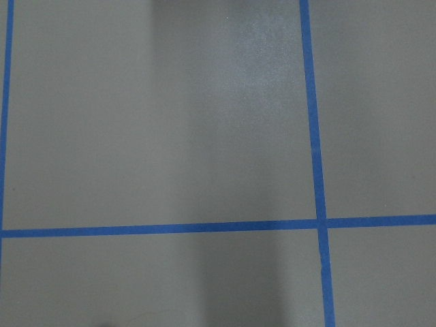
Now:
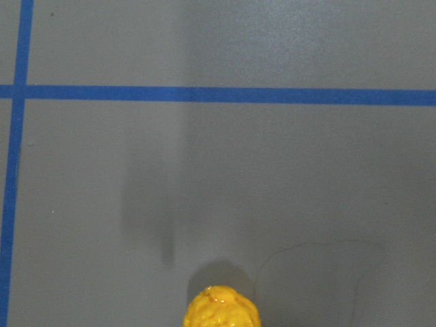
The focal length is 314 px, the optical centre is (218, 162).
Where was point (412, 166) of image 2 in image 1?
[198, 266]
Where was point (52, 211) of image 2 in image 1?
[16, 302]
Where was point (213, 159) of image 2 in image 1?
[97, 268]
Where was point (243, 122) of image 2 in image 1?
[112, 246]
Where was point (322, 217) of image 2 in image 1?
[154, 298]
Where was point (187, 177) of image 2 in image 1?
[84, 278]
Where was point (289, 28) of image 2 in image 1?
[132, 191]
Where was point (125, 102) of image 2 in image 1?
[51, 237]
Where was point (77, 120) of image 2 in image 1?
[27, 249]
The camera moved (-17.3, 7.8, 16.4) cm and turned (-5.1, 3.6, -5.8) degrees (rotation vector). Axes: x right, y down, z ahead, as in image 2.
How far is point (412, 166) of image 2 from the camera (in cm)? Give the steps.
Match in image 1: (198, 266)
Lens distortion: small
With the camera's turn undone = (198, 266) rotated by (5.1, -3.6, 5.8) degrees = (170, 233)
Parallax in x = 170 - 412 = -242 px
Pixels from centre = 170 - 218 = -48 px
Depth = (focal length * move right - pixels from centre * move ahead) / parallax = (314 * (-17.3) - (-48) * 16.4) / (-242) = (-5432.2 - (-787.2)) / (-242) = -4645 / (-242) = 19.2 cm
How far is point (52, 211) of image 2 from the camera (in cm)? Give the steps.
Match in image 1: (16, 302)
Lens distortion: small
With the camera's turn undone = (16, 302) rotated by (5.1, -3.6, 5.8) degrees = (-18, 253)
Parallax in x = -18 - 52 = -70 px
Pixels from centre = -18 - 218 = -236 px
Depth = (focal length * move right - pixels from centre * move ahead) / parallax = (314 * (-17.3) - (-236) * 16.4) / (-70) = (-5432.2 - (-3870.4)) / (-70) = -1561.8 / (-70) = 22.3 cm
